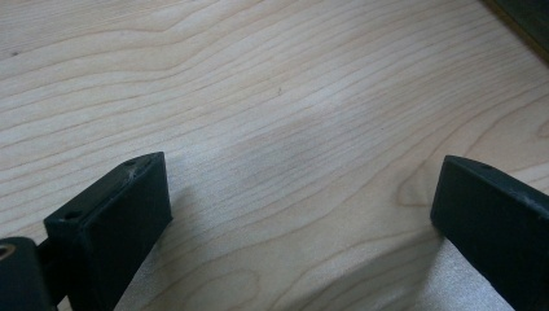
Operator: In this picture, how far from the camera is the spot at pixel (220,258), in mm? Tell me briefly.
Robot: 91 mm, roughly.
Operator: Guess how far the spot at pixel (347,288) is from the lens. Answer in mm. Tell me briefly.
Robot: Roughly 87 mm from the viewpoint.
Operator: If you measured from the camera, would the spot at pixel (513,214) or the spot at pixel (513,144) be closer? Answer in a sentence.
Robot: It's the spot at pixel (513,214).
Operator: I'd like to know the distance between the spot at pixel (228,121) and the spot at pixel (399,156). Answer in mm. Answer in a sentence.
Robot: I get 68 mm.
